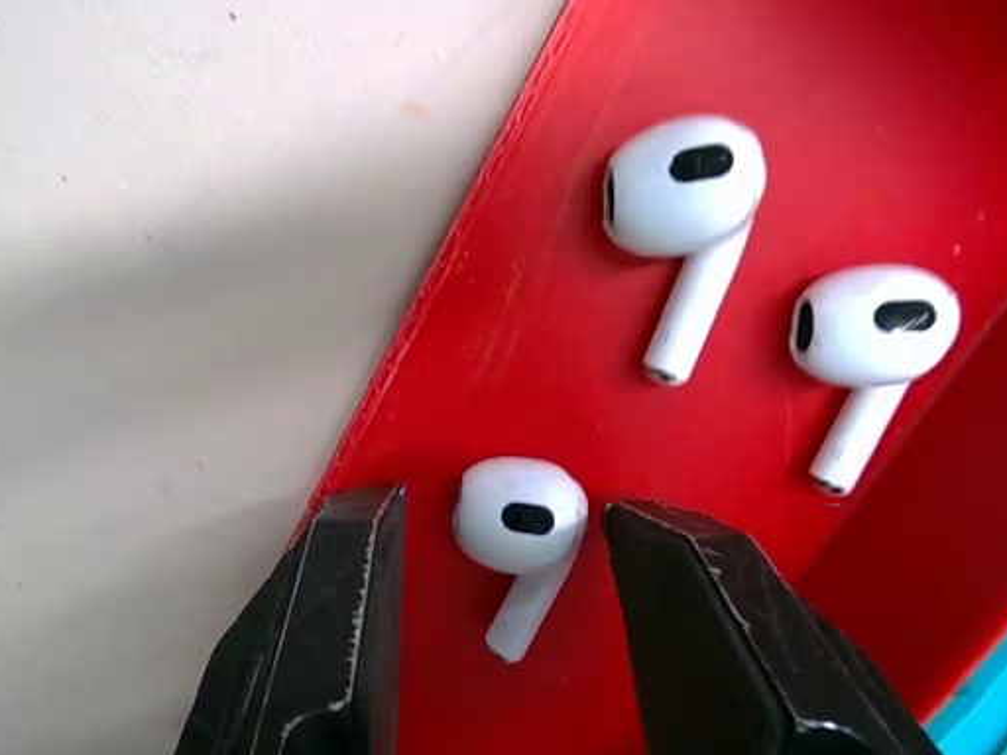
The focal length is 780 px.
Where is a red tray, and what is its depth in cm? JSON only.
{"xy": [923, 126], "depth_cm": 9.6}
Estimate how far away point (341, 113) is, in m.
0.095
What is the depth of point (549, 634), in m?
0.115
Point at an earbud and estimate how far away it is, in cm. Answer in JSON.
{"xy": [683, 187], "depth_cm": 8.5}
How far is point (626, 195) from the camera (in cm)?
8.9
